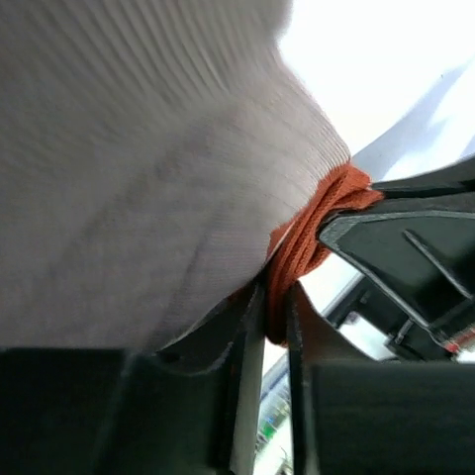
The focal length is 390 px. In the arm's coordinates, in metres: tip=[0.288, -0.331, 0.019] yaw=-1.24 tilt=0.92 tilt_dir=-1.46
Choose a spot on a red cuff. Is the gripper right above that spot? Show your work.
Red cuff: pixel (303, 248)
Where the gripper would land: (260, 274)
Offset right in the image ≈ 0.012 m
Offset up in the image ≈ 0.015 m
Image right, in the arm's axes = (cos(yaw), sin(yaw)) = (cos(-1.24), sin(-1.24)) = (0.325, -0.946)
Image up, in the arm's axes = (-sin(yaw), cos(yaw)) = (0.946, 0.325)
Move = offset right · image right + offset up · image up = 0.012 · (0.325, -0.946) + 0.015 · (0.946, 0.325) = (0.018, -0.006) m
Target = tip + move = (0.288, -0.331) + (0.018, -0.006) = (0.306, -0.337) m
Distance to move = √(0.018² + (-0.006)²) = 0.019 m
Lined up (within 0.02 m)? 0.019 < 0.02, so yes
